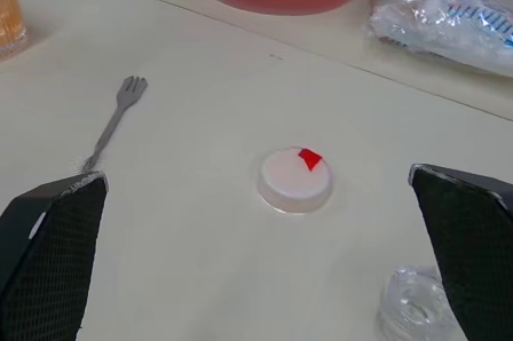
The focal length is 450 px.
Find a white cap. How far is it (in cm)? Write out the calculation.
Location: (296, 179)
Opposite edges: (257, 179), (332, 179)
Span in the image = 332 − 257 = 75 px
Physical span ≈ 3.9 cm
Distance from the camera = focal length × physical span / span in the image = 450 × 3.9 / 75 = 23.4 cm
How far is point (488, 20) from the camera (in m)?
0.297
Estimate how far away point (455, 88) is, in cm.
31.1
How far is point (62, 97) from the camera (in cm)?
28.4
